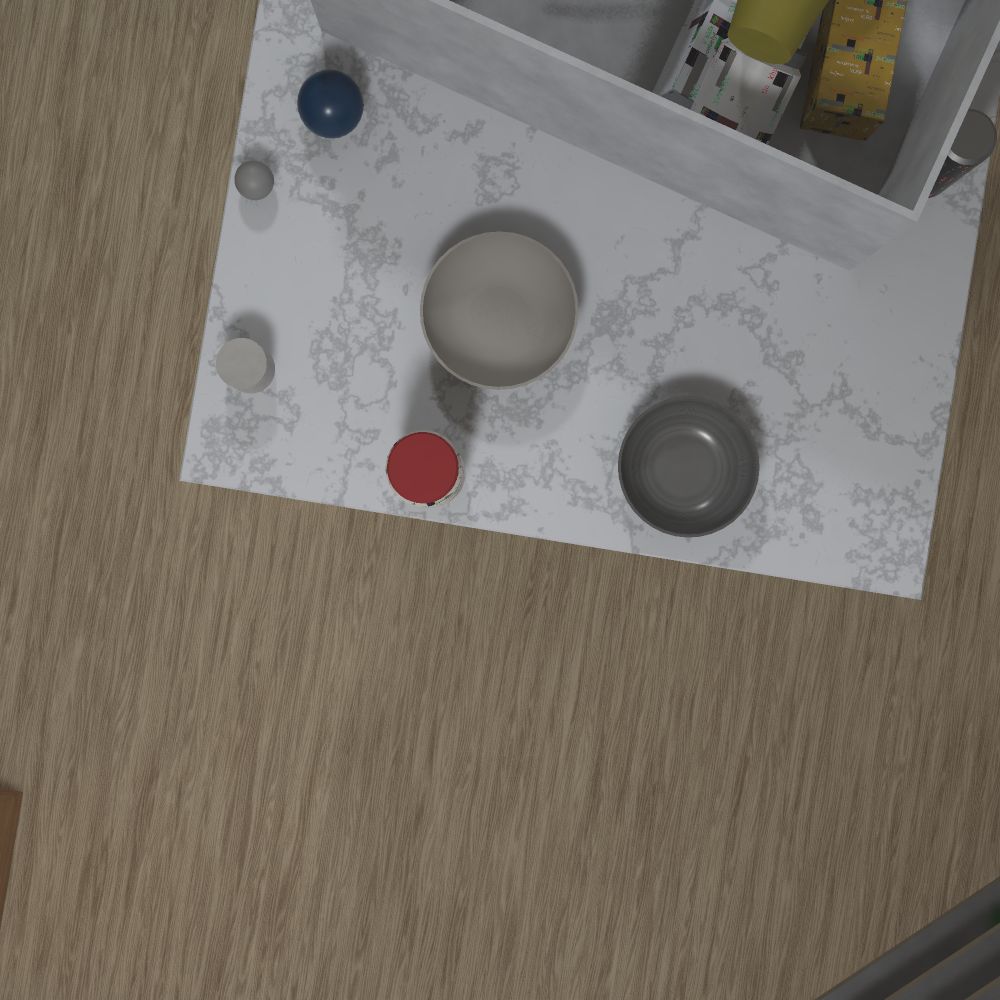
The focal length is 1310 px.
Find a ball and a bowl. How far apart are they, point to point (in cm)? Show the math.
Ball: pixel (254, 180), depth ≈ 131.7 cm
Bowl: pixel (499, 310), depth ≈ 135.0 cm
Difference in the image plane ≈ 27.6 cm
Depth difference = 135.0 − 131.7 = 3.3 cm
Straight-line distance = √(difference in the image plane² + depth difference²) = √(27.6² + 3.3²) = 27.8 cm
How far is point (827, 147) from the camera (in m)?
1.354
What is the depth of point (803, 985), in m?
2.251
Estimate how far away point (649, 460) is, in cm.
134.7
